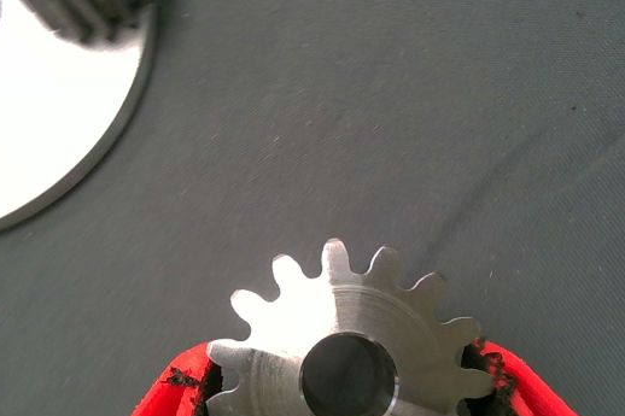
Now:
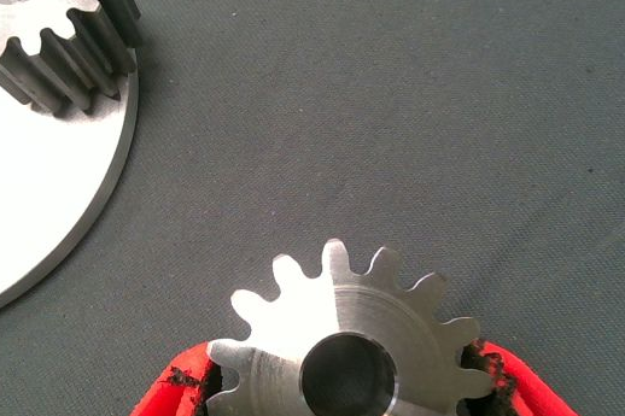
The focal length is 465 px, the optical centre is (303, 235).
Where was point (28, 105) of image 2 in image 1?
[55, 31]
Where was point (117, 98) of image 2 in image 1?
[136, 27]
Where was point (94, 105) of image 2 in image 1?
[116, 33]
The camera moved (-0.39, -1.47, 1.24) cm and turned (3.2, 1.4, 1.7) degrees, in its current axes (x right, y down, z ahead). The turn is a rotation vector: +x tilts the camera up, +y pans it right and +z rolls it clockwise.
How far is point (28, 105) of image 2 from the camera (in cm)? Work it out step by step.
Same point in image 1: (55, 31)
Lens distortion: small
Corrected for the turn = (55, 31) rotated by (-3.2, -1.4, -1.7) degrees = (40, 66)
Shift in y = 66 - 105 = -39 px
Pixels from centre = 66 - 235 = -169 px
Depth = (focal length * move down - pixels from centre * move ahead) / shift = (465 * (-1.47) - (-169) * 1.24) / (-39) = (-683.55 - (-209.56)) / (-39) = -473.99 / (-39) = 12.2 cm
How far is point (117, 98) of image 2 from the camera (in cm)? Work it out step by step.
Same point in image 1: (136, 27)
Lens distortion: small
Corrected for the turn = (136, 27) rotated by (-3.2, -1.4, -1.7) degrees = (121, 61)
Shift in y = 61 - 98 = -37 px
Pixels from centre = 61 - 235 = -174 px
Depth = (focal length * move down - pixels from centre * move ahead) / shift = (465 * (-1.47) - (-174) * 1.24) / (-37) = (-683.55 - (-215.76)) / (-37) = -467.79 / (-37) = 12.6 cm
